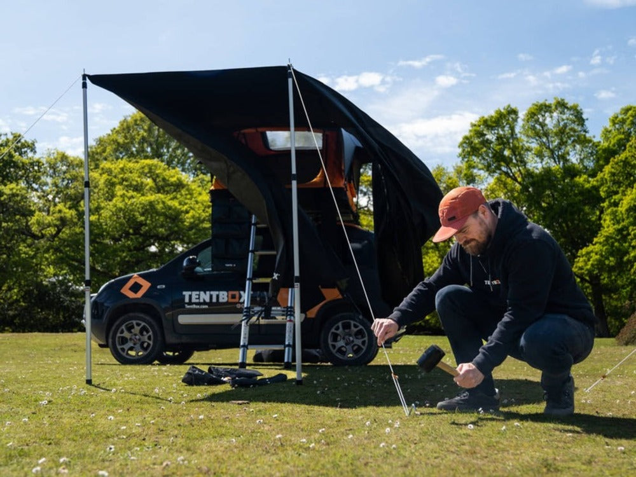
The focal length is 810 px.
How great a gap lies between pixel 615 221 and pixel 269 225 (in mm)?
31335

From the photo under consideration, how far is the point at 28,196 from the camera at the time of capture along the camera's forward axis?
40.5 meters

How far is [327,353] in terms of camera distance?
10406 mm

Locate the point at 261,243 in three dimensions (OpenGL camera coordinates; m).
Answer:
(-0.75, -0.06, -10.68)

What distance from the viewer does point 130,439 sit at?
447 centimetres

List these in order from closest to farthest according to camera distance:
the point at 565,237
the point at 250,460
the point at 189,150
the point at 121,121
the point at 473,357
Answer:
the point at 250,460, the point at 473,357, the point at 189,150, the point at 565,237, the point at 121,121

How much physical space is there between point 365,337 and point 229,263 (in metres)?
2.08

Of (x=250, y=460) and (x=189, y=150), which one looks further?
(x=189, y=150)

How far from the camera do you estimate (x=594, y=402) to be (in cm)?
604

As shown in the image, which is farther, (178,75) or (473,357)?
(178,75)

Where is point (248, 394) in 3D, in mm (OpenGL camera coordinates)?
(-579, -1299, -6703)

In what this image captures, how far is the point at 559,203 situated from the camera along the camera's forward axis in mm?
40719

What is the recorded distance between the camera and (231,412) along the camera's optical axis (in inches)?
220

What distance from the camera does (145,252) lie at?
126 ft

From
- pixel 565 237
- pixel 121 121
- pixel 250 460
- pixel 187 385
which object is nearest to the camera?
pixel 250 460

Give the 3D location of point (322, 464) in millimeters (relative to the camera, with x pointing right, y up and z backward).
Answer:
(19, -1060, -3777)

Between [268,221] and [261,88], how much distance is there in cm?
154

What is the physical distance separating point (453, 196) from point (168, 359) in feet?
26.4

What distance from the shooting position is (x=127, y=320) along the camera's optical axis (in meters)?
11.3

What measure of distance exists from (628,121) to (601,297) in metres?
9.26

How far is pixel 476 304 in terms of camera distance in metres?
5.36

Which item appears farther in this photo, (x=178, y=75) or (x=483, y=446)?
(x=178, y=75)

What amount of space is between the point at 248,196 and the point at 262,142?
192cm
